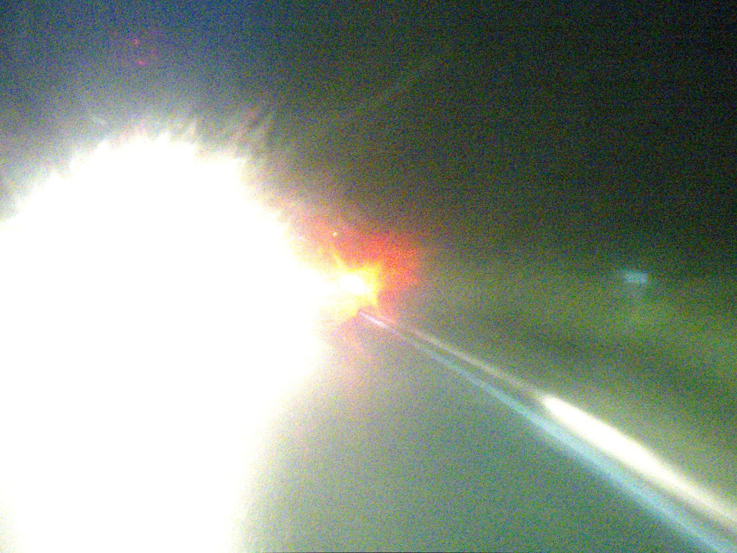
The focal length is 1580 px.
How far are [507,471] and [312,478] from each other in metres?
1.37

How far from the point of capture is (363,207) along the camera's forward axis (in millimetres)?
23214

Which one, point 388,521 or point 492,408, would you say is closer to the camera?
point 388,521

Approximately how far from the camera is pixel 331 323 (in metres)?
23.2

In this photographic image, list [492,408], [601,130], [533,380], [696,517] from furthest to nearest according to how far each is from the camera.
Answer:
[601,130] > [533,380] > [492,408] > [696,517]

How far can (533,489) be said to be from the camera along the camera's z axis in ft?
32.5

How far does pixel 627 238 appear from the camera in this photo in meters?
33.6

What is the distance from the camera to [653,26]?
36894mm

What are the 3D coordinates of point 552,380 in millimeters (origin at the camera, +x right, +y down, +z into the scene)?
(1851, 1043, 15870)

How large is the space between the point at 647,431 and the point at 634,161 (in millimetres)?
24288

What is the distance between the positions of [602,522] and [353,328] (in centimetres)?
1420

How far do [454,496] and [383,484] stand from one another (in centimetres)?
53

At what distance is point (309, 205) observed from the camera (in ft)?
76.2

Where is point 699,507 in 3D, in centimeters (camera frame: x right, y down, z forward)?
(191, 132, 910)

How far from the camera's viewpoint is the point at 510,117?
40.6m

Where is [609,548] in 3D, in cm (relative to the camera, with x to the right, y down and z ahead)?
(122, 137, 802)

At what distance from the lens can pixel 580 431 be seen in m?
13.1

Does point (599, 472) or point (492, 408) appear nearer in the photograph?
point (599, 472)

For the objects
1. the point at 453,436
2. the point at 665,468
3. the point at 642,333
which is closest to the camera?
the point at 665,468

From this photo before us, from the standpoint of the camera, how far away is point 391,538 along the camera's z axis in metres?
8.25

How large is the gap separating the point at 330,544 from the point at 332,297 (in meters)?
15.2

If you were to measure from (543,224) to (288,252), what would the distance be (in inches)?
955
